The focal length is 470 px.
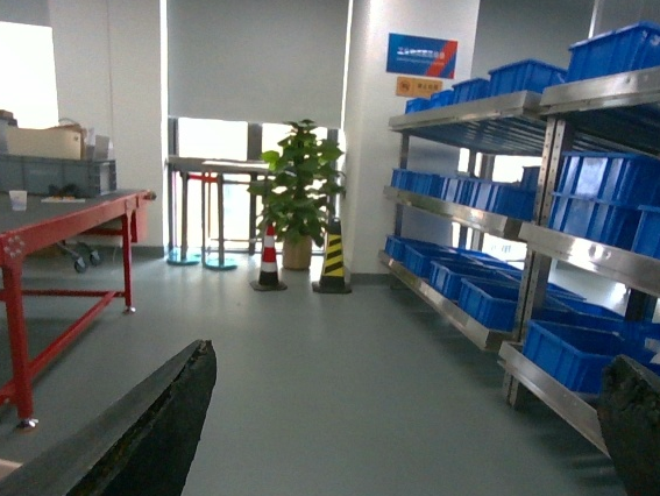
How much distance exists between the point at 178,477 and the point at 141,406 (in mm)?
33

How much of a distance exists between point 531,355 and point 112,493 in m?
2.110

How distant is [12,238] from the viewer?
1753mm

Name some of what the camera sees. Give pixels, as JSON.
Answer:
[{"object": "potted plant", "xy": [299, 191]}]

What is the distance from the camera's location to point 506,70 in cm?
223.0

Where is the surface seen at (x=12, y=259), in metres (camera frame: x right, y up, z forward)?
(-1.165, -0.042, 1.742)

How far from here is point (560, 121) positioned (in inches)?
77.73

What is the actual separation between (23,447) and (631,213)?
2393mm

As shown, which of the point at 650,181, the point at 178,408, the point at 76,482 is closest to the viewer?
the point at 76,482

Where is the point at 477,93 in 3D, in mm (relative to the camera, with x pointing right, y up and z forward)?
(834, 865, 2619)

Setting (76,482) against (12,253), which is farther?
(12,253)

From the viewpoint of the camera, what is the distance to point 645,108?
5.282 feet

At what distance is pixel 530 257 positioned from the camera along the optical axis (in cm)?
212.3

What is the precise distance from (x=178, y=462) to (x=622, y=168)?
5.977 feet

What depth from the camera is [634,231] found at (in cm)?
158.2

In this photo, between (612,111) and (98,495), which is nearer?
(98,495)

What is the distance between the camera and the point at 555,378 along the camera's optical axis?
1767mm

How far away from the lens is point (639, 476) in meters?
0.081
